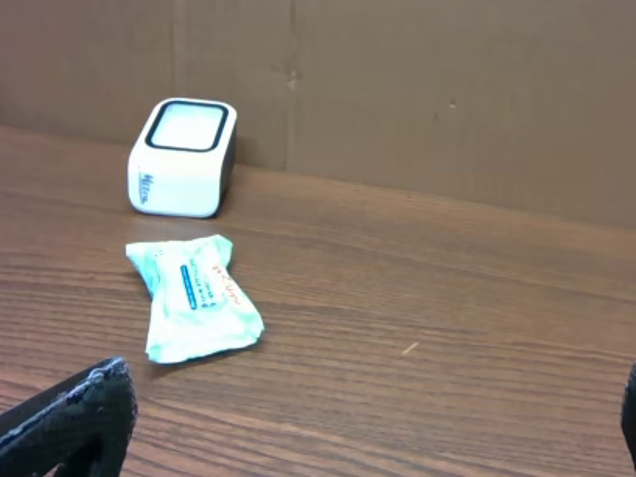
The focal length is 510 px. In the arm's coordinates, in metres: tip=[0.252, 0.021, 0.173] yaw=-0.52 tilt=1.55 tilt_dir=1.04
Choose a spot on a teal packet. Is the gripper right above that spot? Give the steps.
Teal packet: at (206, 322)
Where the gripper would land: below the image
Error right in the image ≈ -0.095 m
Error up in the image ≈ 0.194 m
Image right, in the arm's axes = (cos(yaw), sin(yaw)) = (cos(-0.52), sin(-0.52)) = (0.868, -0.497)
Image up, in the arm's axes = (-sin(yaw), cos(yaw)) = (0.497, 0.868)
Move = error right × image right + error up × image up = -0.095 × (0.868, -0.497) + 0.194 × (0.497, 0.868) = (0.014, 0.216) m
Goal = tip + move = (0.252, 0.021) + (0.014, 0.216) = (0.266, 0.237) m
Distance to move = √(0.014² + 0.216²) = 0.216 m
Lined up (within 0.02 m)? 0.216 ≥ 0.02, so no
